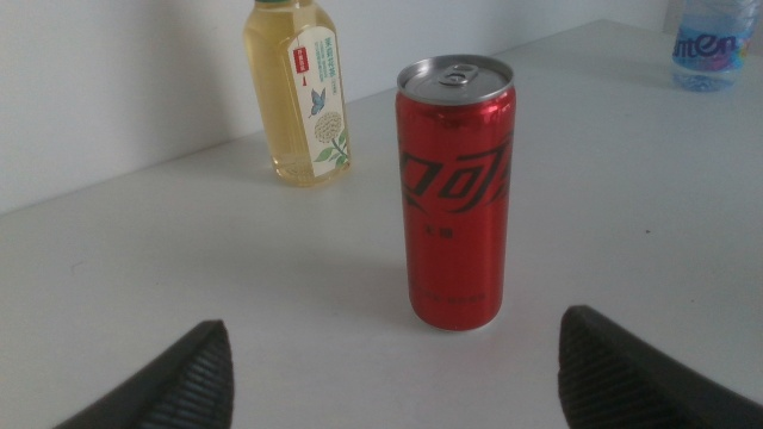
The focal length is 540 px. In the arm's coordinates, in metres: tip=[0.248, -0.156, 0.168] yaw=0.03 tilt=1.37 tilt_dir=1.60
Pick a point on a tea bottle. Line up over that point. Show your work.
Tea bottle: at (302, 97)
Going straight down, the gripper lands: below the picture
Gap right in the picture ≈ -0.067 m
Gap up in the picture ≈ 0.317 m
Picture right, in the arm's axes = (cos(yaw), sin(yaw)) = (cos(0.03), sin(0.03)) = (1.000, 0.030)
Picture up, in the arm's axes = (-sin(yaw), cos(yaw)) = (-0.030, 1.000)
Move = gap right × picture right + gap up × picture up = -0.067 × (1.000, 0.030) + 0.317 × (-0.030, 1.000) = (-0.077, 0.315) m
Target = tip + move = (0.248, -0.156) + (-0.077, 0.315) = (0.171, 0.159) m
Length of the move = √((-0.077)² + 0.315²) = 0.324 m
Lined up already (within 0.02 m)? 0.324 ≥ 0.02, so no
